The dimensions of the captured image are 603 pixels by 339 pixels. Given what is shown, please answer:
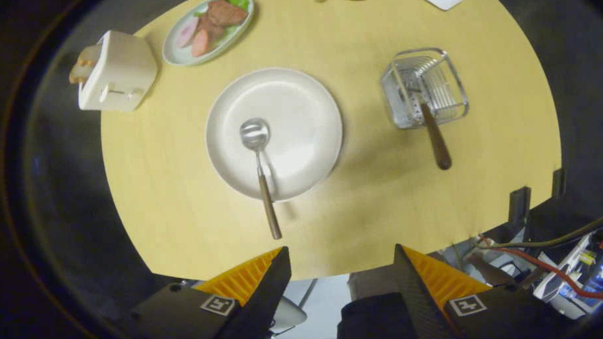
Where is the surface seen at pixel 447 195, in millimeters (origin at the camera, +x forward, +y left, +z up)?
(288, -232, -50)

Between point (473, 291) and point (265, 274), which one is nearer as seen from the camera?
point (473, 291)

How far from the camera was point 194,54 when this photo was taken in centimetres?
30.6

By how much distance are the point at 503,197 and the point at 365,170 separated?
0.289 meters

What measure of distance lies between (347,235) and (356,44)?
0.355m

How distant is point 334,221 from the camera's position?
0.320 meters

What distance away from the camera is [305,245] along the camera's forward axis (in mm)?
332

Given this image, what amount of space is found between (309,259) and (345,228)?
89 mm

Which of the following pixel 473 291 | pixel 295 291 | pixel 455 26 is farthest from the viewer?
pixel 295 291

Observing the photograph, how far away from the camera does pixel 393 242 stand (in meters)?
0.310

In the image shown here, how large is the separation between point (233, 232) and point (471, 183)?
421mm

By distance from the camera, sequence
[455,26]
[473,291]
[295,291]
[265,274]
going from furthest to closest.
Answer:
[295,291] → [455,26] → [265,274] → [473,291]

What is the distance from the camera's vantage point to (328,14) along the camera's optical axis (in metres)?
0.284

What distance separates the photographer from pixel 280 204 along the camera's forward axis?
0.330 m

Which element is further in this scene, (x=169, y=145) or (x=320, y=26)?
(x=169, y=145)

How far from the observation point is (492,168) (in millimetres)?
269

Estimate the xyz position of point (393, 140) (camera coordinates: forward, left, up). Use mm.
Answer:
(292, -133, 50)

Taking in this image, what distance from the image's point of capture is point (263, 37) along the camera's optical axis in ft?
0.998

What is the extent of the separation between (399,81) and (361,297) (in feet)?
1.820

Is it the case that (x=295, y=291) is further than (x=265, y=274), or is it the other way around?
(x=295, y=291)

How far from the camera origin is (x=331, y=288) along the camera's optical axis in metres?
1.109

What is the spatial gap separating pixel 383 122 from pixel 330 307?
140.4cm

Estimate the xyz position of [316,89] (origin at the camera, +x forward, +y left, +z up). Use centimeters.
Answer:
(27.9, -1.6, 12.7)
